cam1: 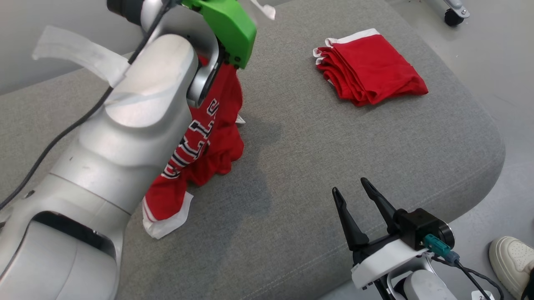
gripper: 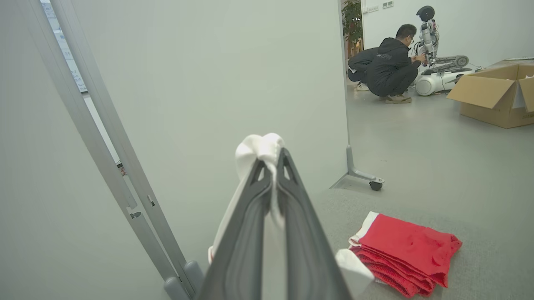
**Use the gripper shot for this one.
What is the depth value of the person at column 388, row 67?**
Approximately 231.0 cm.

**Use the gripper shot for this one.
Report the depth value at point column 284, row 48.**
71.5 cm from the camera.

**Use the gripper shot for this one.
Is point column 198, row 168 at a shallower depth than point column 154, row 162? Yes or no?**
No.

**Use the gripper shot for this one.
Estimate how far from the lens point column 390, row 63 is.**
It's about 229.3 cm away.

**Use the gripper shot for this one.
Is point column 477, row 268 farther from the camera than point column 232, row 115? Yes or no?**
No.

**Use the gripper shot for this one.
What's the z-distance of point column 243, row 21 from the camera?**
Estimated at 58.4 cm.

